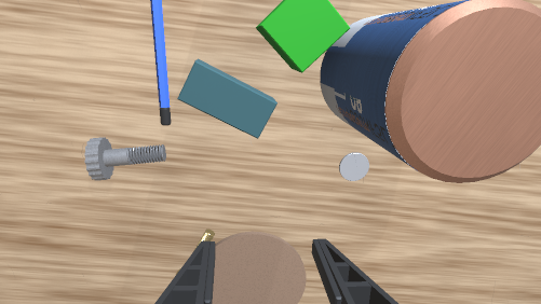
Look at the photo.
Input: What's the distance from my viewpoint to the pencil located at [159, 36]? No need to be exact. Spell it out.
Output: two hundred thirteen millimetres
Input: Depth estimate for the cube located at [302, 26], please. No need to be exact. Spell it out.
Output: one hundred ninety-four millimetres
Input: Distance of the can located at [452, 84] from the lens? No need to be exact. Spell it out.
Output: one hundred thirty-seven millimetres
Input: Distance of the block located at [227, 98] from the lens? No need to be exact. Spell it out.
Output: two hundred thirteen millimetres
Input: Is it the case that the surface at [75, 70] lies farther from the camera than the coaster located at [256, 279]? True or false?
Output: false
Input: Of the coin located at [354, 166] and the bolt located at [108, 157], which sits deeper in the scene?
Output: the coin
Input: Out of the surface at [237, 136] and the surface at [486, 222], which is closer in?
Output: the surface at [237, 136]
